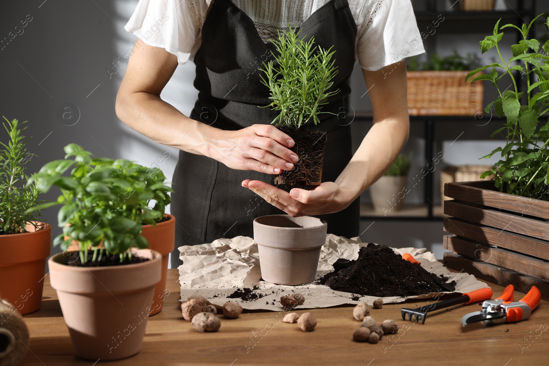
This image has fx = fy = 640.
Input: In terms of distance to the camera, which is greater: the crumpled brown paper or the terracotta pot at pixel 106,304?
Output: It's the crumpled brown paper.
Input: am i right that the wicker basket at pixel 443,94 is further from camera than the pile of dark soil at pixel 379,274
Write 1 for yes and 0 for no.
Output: 1
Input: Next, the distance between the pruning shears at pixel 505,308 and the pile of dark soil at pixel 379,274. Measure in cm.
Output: It comes to 20.6 cm.
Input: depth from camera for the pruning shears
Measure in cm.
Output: Somewhere near 95.0 cm.
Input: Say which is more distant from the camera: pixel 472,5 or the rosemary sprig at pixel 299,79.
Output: Farther: pixel 472,5
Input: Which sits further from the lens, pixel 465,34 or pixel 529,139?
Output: It's pixel 465,34.
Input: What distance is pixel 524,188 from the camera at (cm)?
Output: 114.3 cm or so.
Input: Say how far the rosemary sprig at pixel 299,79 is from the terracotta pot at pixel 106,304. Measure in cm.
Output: They're about 54.5 cm apart.
